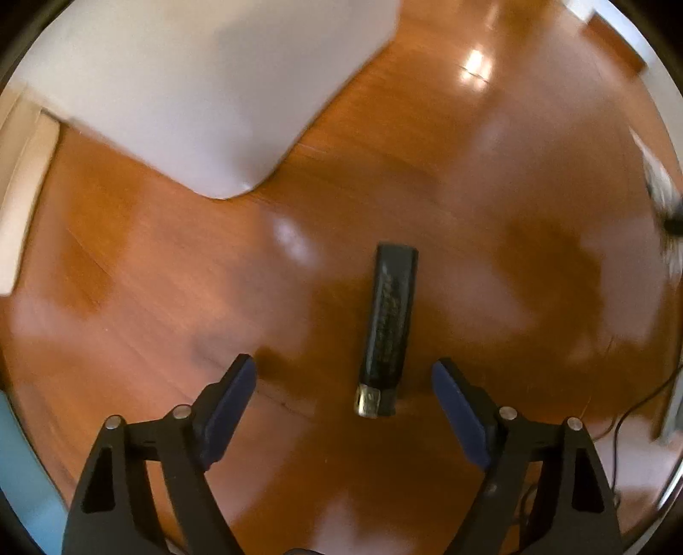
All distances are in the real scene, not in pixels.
distance from point <259, 506> to point <311, 318>	12.8 centimetres
depth reading for point <375, 410>	10.7 centimetres
real distance point <375, 410> to point <455, 203>	10.8 centimetres
point <311, 318> depth	12.2 centimetres
estimated 3D distance, point <129, 259> to point <353, 185>	14.7 centimetres
